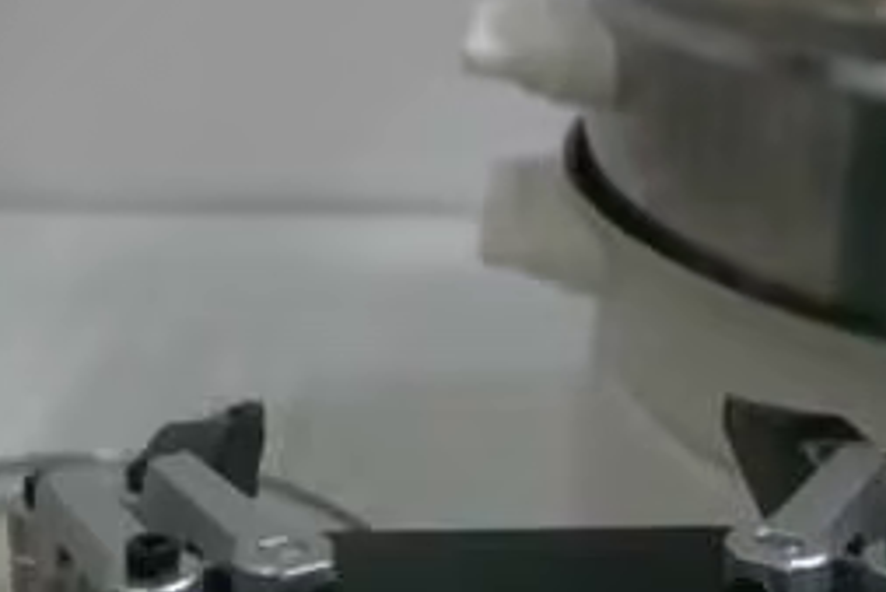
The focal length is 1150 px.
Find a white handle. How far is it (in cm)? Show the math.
Pixel: (541, 43)
Edges: (464, 47), (611, 47)
Span in the image = 611 - 464 = 147 px
Real span ≈ 4.4 cm
Distance from the camera = focal length · real span / span in the image = 1150 · 4.4 / 147 = 34.4 cm
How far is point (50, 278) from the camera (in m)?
0.640
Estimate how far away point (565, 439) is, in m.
0.490
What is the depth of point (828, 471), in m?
0.182
